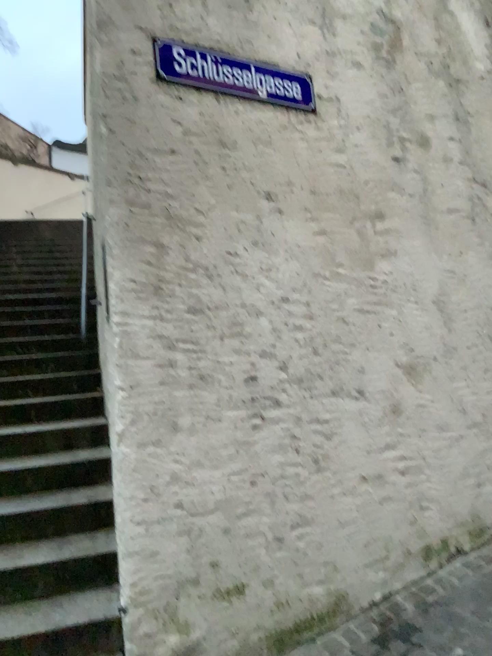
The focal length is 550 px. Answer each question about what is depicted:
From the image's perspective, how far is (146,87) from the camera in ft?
7.89

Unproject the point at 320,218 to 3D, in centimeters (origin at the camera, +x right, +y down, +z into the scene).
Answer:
(39, -53, 281)

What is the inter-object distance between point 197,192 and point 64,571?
6.24ft

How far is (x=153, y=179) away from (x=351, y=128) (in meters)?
1.30

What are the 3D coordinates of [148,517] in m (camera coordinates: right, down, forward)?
(-0.37, 0.75, 2.09)

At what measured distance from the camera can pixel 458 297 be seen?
3.23 m

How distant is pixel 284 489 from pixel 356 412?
1.83 ft

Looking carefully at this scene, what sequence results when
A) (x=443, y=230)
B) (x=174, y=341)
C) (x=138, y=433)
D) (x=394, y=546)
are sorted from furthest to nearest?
(x=443, y=230) > (x=394, y=546) > (x=174, y=341) > (x=138, y=433)

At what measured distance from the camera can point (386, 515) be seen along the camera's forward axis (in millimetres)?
2674

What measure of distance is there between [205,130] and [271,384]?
122 centimetres

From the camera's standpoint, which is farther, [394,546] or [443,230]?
[443,230]

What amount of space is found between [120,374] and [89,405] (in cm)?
186

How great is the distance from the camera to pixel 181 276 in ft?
7.73

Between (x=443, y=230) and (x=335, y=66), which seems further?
(x=443, y=230)

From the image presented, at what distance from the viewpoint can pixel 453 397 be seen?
121 inches

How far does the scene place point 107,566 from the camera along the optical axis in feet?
8.75

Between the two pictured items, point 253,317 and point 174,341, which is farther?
point 253,317

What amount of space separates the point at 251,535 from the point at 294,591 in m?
0.33

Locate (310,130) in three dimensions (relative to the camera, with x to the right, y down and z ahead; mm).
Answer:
(346, -1008, 2891)

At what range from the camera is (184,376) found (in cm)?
228

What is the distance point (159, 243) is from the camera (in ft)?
7.59

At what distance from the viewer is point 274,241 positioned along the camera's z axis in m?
2.64

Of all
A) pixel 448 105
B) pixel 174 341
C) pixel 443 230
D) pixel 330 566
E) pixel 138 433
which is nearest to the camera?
pixel 138 433
